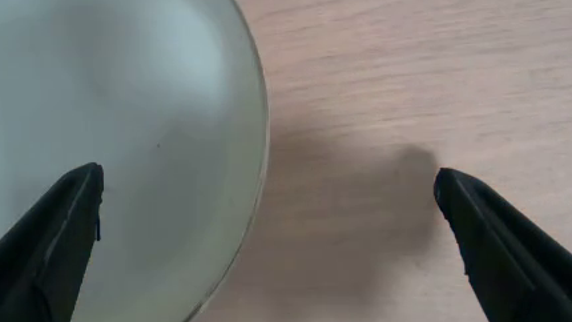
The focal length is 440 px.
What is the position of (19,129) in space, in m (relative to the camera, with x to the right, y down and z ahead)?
(-0.095, -0.011, 0.146)

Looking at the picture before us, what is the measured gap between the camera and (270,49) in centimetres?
14.9

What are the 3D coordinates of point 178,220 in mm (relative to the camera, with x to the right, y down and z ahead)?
(-35, 19, 140)

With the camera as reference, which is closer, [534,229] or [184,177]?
[534,229]

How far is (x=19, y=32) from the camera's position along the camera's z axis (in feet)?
0.486

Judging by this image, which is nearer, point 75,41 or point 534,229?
point 534,229

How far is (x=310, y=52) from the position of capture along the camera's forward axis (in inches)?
5.85

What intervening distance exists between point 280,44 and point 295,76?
1.3 centimetres

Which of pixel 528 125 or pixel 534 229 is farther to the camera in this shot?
pixel 528 125

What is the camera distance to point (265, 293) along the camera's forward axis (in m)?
0.131

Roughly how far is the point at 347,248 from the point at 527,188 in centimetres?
5.7

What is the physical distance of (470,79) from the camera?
146 mm

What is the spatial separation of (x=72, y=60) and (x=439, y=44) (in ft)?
0.410

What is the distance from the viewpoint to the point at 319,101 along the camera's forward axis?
0.145 meters

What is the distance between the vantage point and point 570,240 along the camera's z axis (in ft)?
0.442

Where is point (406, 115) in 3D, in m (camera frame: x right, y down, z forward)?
(0.037, -0.014, 0.143)

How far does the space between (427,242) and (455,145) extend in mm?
32

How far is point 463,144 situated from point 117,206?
0.114 metres

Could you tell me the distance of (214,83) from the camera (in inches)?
5.52

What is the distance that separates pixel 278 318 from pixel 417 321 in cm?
4.0

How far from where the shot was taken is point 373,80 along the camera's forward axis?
14.6 centimetres
